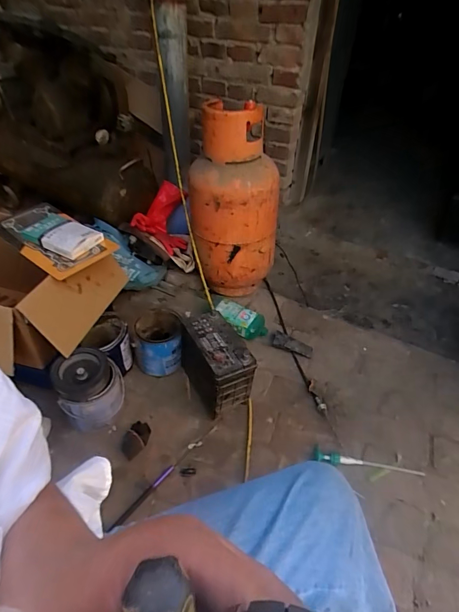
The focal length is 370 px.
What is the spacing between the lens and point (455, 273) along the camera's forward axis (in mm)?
1420

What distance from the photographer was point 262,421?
1.070 metres

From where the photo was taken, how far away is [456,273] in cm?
140.8

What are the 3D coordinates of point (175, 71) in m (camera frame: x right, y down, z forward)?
(-0.226, -0.984, 1.564)

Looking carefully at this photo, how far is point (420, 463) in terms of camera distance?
0.978 m

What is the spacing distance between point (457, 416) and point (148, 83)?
183.6cm

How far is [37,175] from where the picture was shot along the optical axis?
1.611 metres

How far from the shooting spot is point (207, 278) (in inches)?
55.54

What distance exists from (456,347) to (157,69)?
163.6 cm

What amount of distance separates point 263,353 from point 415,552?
649mm

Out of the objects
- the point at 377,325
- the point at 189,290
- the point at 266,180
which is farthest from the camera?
the point at 189,290

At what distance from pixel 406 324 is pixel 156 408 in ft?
3.029

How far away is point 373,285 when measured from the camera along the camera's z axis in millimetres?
1563

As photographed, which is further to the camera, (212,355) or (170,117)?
(170,117)

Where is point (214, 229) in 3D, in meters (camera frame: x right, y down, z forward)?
(-0.050, -0.253, 1.231)

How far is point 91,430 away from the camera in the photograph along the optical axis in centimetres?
102.3

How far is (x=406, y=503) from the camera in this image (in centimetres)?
91.0

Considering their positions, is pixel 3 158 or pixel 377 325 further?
pixel 3 158

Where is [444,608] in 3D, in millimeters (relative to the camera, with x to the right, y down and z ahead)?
(434, 612, 754)

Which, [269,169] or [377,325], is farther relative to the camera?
[377,325]

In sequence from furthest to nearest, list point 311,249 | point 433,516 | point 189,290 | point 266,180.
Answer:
point 311,249
point 189,290
point 266,180
point 433,516

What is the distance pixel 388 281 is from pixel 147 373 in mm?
1040

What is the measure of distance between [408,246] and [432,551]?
111.2cm
